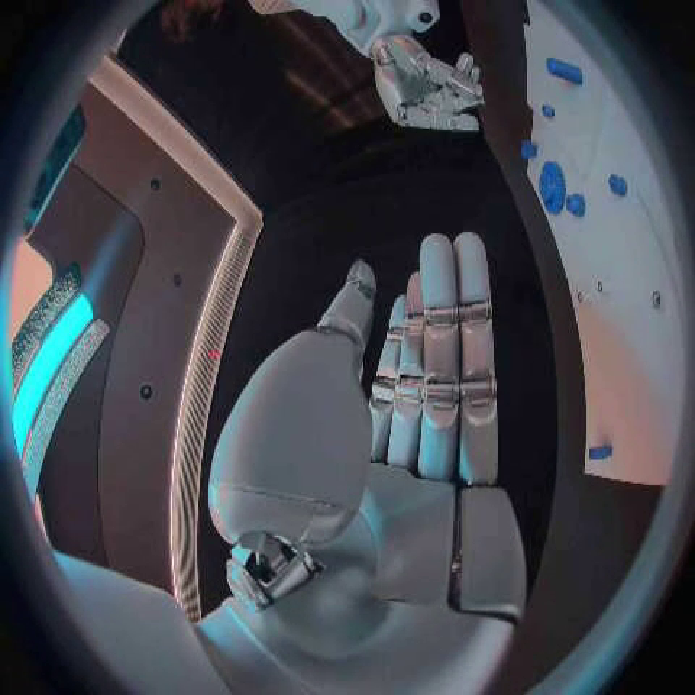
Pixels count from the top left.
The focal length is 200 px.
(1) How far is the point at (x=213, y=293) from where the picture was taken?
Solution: 127.7 cm
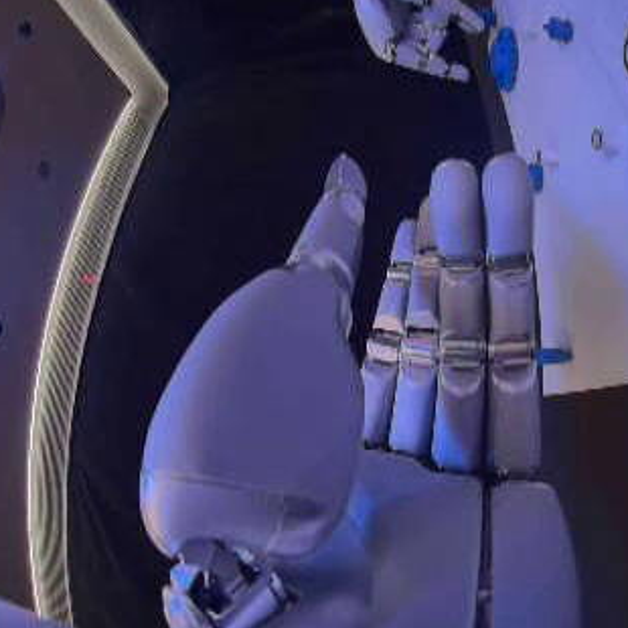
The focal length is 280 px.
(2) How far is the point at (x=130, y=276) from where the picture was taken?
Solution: 119.5 cm
